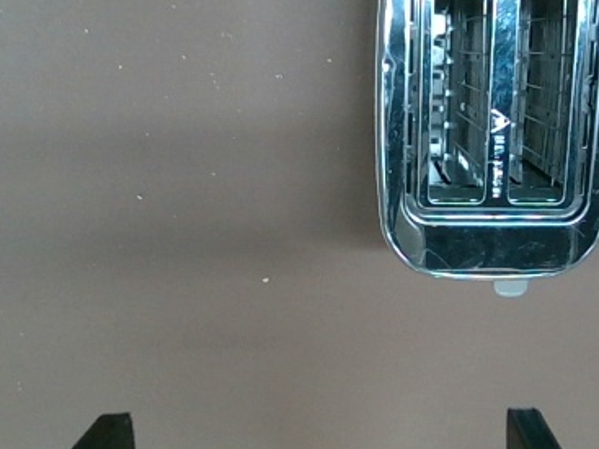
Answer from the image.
Prompt: By what amount is the surface at (110, 203) deeper than the surface at (542, 134)? Tell me briefly.
Response: Around 186 mm deeper.

Prompt: How far off is the surface at (10, 90) from whoever took this picture? Tell me briefly.
Response: Around 594 mm.

Prompt: From this vantage point, how far off is the surface at (583, 62)? Answer in a sentence.
Response: I'd say 373 mm.

Prompt: So how far away from us is the surface at (395, 299) in this picture? Tell me briefly.
Response: Around 615 mm.

Prompt: From where this photo was taken, how far away is the surface at (363, 93)? Answer in a sentence.
Response: It's roughly 564 mm from the lens.

Prompt: If you stretched a string from the surface at (395, 299) straight to the surface at (110, 203), how long would it be? Tell me briefly.
Response: Just about 287 mm.

Prompt: Say the depth of the surface at (570, 31). Tell me briefly.
Response: About 375 mm.

